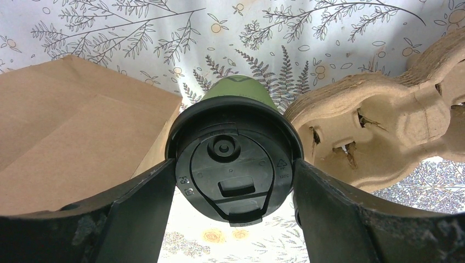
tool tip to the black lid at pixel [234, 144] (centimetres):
2
